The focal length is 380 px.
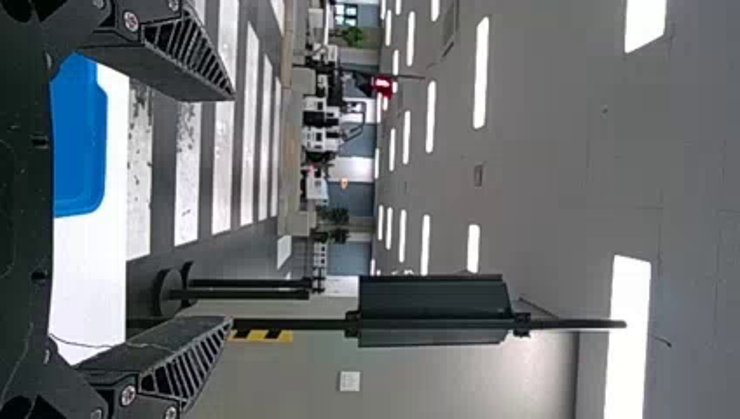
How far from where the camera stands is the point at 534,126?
10.550 feet

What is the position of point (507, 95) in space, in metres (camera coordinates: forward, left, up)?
(3.756, -1.357, 1.122)

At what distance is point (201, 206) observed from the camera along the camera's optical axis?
2.796 m

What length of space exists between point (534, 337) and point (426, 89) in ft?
17.284

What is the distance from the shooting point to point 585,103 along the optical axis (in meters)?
2.564

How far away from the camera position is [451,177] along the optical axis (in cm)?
534.2

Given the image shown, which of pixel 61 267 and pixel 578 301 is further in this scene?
pixel 578 301

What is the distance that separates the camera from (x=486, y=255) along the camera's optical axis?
412.3cm

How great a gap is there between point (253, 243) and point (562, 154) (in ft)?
11.169

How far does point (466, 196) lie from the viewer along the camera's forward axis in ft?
15.666

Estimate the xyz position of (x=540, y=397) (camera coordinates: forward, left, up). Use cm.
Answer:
(241.2, -108.9, -122.3)

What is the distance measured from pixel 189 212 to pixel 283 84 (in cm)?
407.6

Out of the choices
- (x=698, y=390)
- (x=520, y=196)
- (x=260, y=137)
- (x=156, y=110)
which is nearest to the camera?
(x=698, y=390)

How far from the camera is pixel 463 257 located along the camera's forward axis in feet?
15.656

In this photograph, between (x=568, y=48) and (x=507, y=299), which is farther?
(x=568, y=48)

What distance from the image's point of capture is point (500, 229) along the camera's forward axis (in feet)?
12.468

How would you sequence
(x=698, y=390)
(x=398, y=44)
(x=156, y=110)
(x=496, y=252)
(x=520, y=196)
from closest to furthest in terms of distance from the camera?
(x=698, y=390), (x=156, y=110), (x=520, y=196), (x=496, y=252), (x=398, y=44)

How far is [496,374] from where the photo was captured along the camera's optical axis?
2.390 m

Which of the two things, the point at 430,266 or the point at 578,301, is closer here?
the point at 578,301

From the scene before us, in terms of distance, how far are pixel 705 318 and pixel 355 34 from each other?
27.455 feet

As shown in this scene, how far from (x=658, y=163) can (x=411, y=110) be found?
5866 mm

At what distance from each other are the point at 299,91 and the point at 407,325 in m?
5.356

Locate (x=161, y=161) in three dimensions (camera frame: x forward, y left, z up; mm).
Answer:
(2142, 1194, 263)
